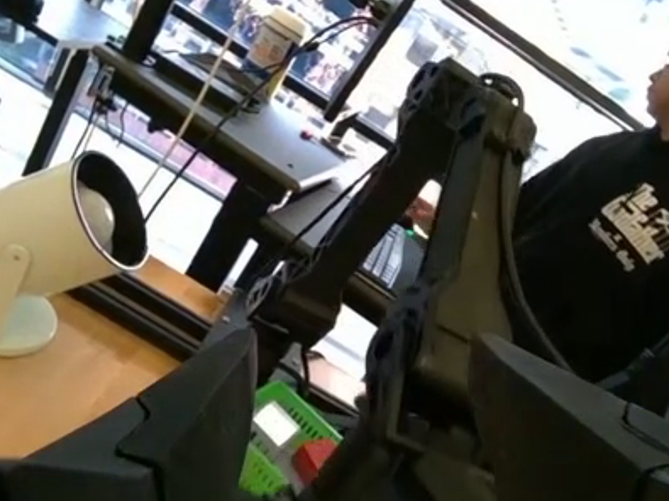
- How much more remote from the camera is point (629, 26) than point (508, 258), in inches? Leave out the unit.
= 110.8
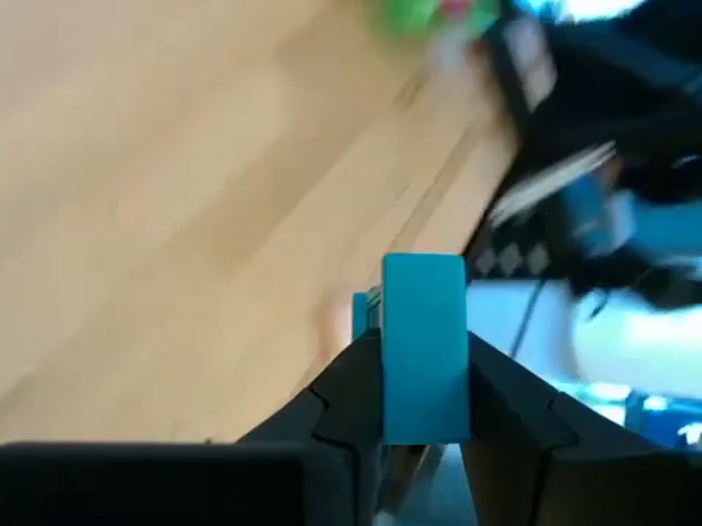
- How much more remote from the camera is point (511, 118) than point (314, 125), in inches? Leave out the unit.
= 10.2
